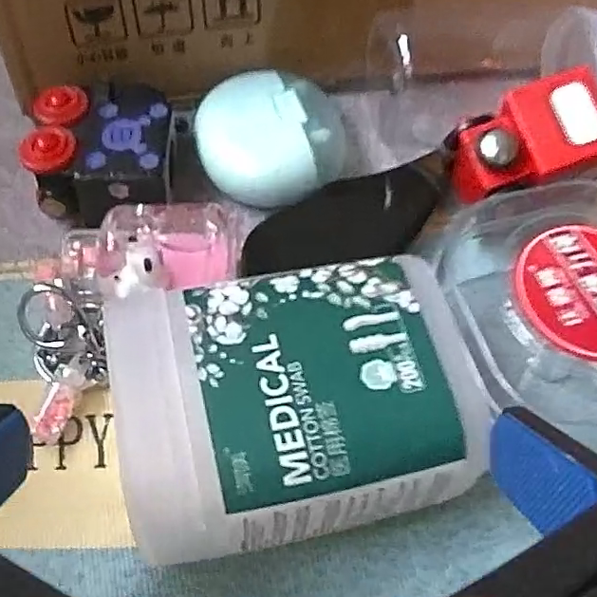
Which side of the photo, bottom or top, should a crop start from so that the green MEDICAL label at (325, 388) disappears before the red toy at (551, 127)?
bottom
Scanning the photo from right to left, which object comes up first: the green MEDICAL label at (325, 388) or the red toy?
the red toy
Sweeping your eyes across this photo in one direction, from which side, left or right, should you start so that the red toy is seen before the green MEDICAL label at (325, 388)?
right
